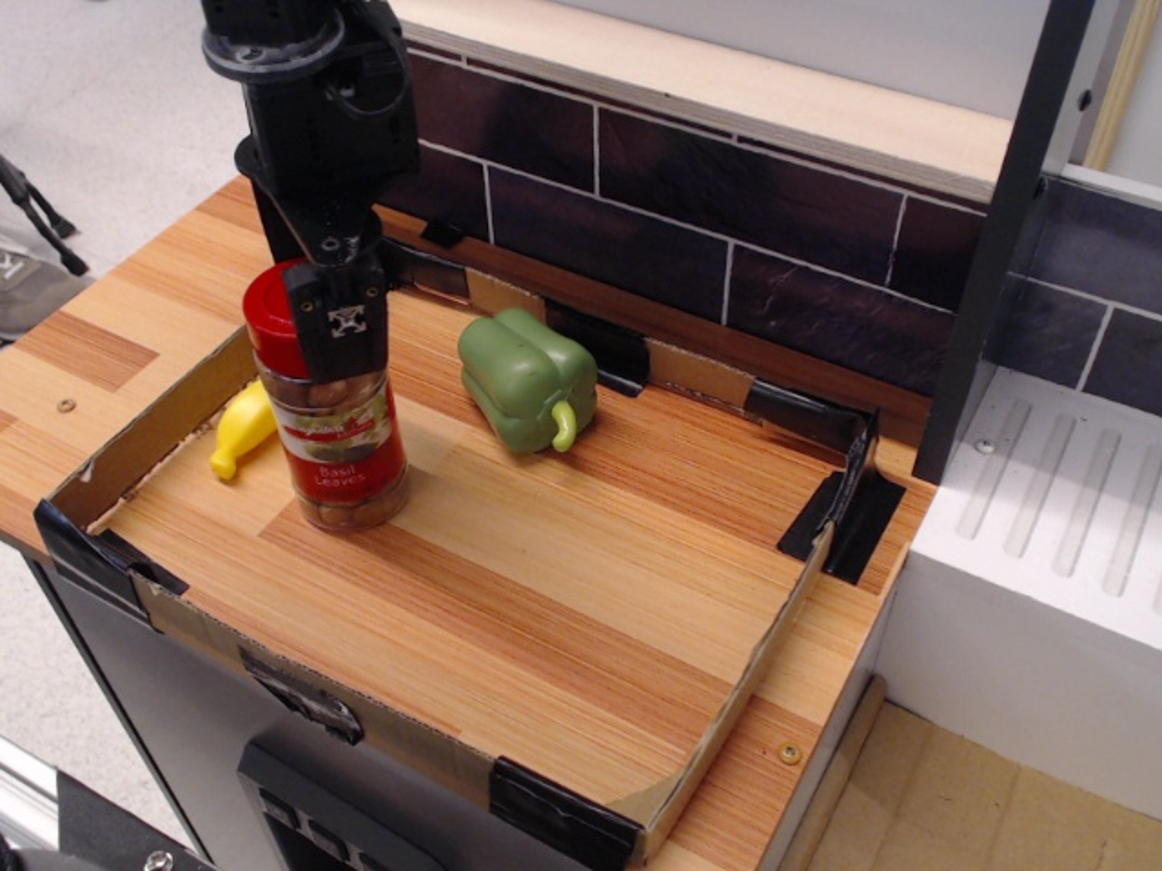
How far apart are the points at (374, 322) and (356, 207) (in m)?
0.037
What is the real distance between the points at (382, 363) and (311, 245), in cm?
5.9
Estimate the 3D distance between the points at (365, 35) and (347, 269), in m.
0.067
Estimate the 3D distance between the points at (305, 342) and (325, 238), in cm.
3.7
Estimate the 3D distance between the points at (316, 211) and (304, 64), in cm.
4.6
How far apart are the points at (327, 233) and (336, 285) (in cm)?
1.6
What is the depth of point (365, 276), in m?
0.334
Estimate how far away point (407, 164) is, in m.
0.343
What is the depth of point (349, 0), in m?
0.305
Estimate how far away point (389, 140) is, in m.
0.334
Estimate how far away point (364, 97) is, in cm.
32.0
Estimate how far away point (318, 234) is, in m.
0.324
